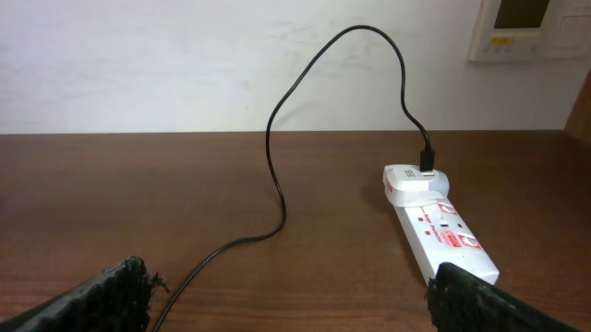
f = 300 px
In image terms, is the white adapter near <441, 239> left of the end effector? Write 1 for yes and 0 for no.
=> 0
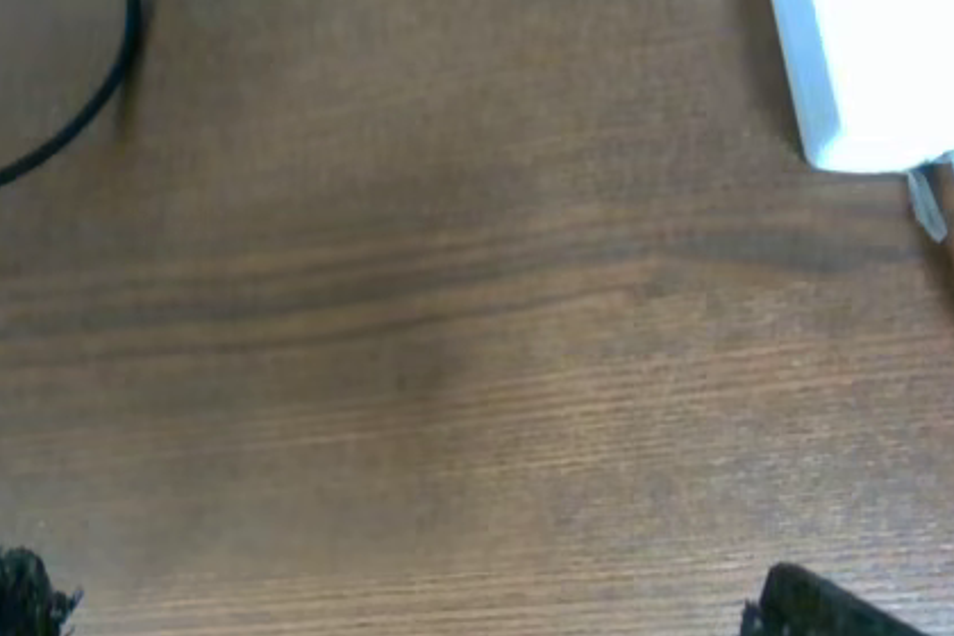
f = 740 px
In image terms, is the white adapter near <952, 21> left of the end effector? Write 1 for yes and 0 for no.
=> 0
